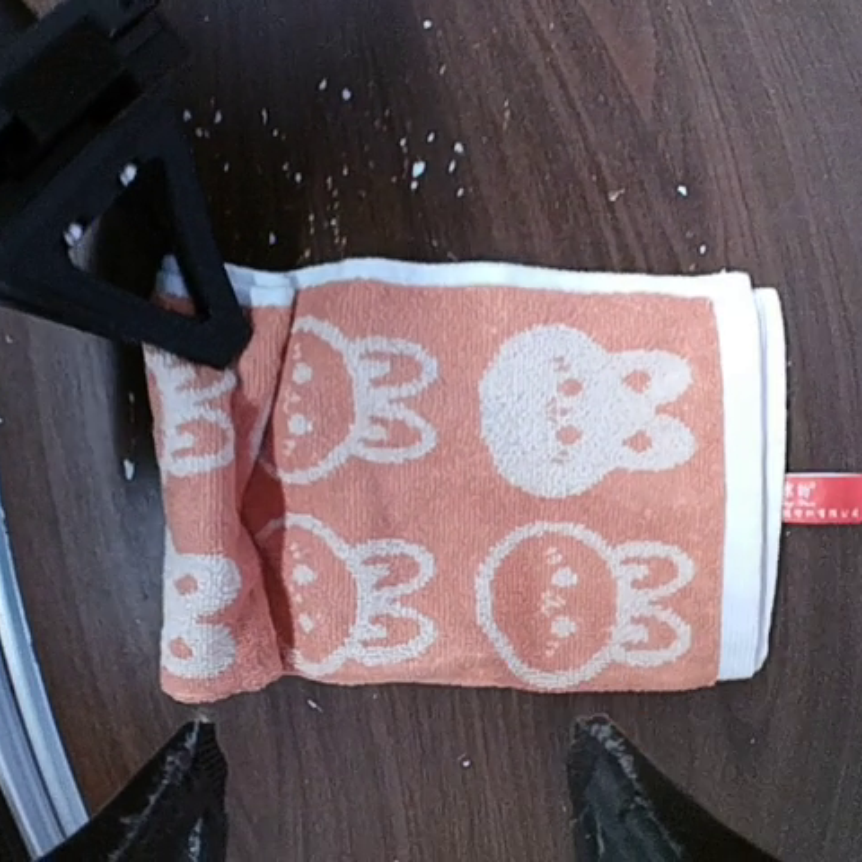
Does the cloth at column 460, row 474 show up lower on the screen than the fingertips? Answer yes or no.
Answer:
no
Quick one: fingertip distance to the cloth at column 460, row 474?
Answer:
approx. 10.3 cm
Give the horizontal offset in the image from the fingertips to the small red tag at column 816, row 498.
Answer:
right: 14.7 cm
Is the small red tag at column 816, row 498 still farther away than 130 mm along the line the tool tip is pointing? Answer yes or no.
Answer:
no
